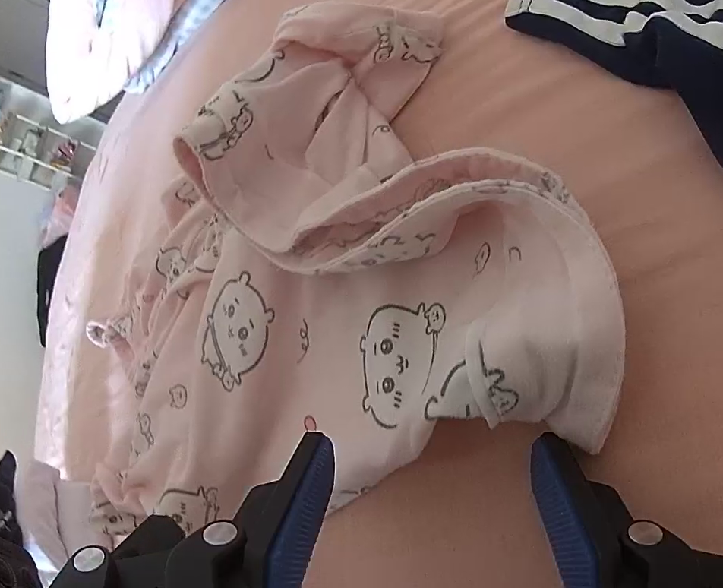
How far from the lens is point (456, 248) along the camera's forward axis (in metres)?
0.14

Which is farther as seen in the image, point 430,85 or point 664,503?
point 430,85

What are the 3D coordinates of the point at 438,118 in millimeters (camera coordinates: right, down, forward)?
(30, -74, 185)

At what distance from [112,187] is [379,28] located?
70.3 cm

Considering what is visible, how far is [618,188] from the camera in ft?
0.39

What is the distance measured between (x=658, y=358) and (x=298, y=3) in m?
0.43

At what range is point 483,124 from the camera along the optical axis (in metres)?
0.17

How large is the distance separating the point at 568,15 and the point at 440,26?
0.250 ft

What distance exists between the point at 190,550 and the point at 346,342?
102mm

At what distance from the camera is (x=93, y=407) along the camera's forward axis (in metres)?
0.43

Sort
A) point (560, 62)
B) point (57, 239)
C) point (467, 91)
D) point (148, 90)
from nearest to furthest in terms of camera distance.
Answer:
point (560, 62)
point (467, 91)
point (148, 90)
point (57, 239)

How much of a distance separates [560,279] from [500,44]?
12.4 centimetres

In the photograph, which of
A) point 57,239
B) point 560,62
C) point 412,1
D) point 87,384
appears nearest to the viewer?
point 560,62

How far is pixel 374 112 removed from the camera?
19.2cm

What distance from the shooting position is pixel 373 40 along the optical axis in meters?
0.19

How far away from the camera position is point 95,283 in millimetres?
579

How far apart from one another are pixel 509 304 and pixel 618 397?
36 millimetres

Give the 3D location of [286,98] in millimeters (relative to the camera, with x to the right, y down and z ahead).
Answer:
(-33, -81, 183)

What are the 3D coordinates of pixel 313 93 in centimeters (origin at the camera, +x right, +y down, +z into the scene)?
(-2.3, -8.6, 18.9)

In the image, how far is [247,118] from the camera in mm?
176

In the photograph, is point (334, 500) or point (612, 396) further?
point (334, 500)

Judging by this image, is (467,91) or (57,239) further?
(57,239)

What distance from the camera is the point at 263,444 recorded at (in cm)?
18.2
